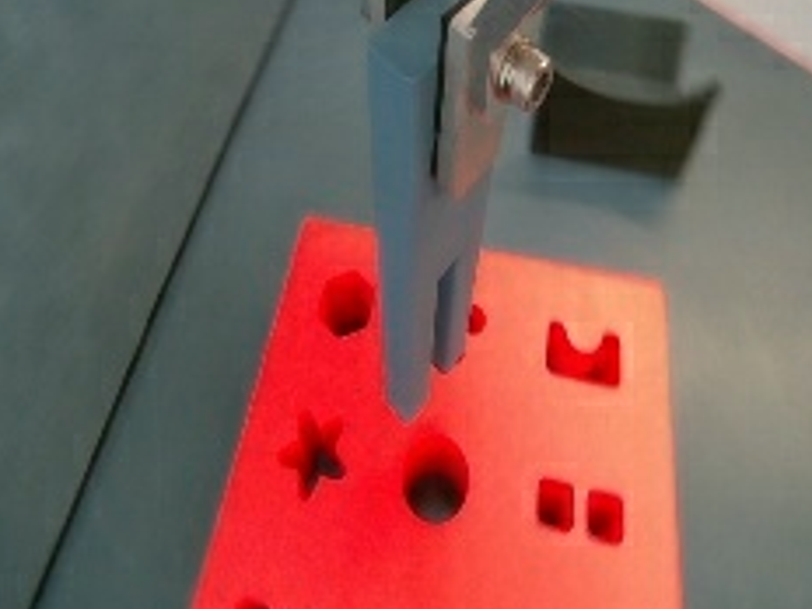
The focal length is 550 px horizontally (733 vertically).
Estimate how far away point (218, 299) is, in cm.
39.6
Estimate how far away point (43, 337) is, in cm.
32.5
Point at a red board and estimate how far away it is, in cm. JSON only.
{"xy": [348, 579], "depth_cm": 26.7}
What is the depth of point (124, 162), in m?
0.38
